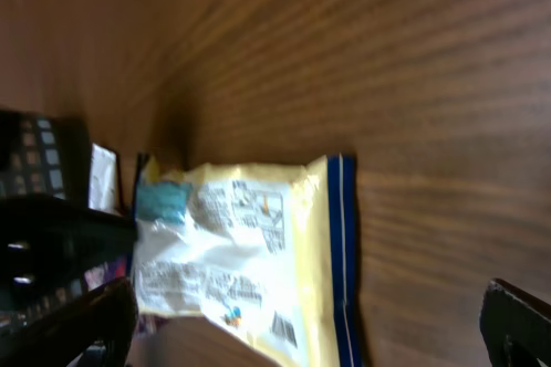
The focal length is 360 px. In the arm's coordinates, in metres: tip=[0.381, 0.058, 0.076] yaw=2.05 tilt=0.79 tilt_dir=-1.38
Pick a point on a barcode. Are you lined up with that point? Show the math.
Barcode: at (282, 328)
Spot straight below the gripper: (447, 215)
Gap right in the picture ≈ -0.080 m
Gap up in the picture ≈ -0.085 m
Picture right, in the arm's axes = (cos(yaw), sin(yaw)) = (cos(2.05), sin(2.05)) = (-0.461, 0.887)
Picture up, in the arm's axes = (-sin(yaw), cos(yaw)) = (-0.887, -0.461)
Move = gap right × picture right + gap up × picture up = -0.080 × (-0.461, 0.887) + (-0.085) × (-0.887, -0.461) = (0.112, -0.032) m
Goal = tip + move = (0.381, 0.058) + (0.112, -0.032) = (0.493, 0.026) m
Distance to move = √(0.112² + (-0.032)²) = 0.116 m
Lined up (within 0.02 m)? 0.116 ≥ 0.02, so no
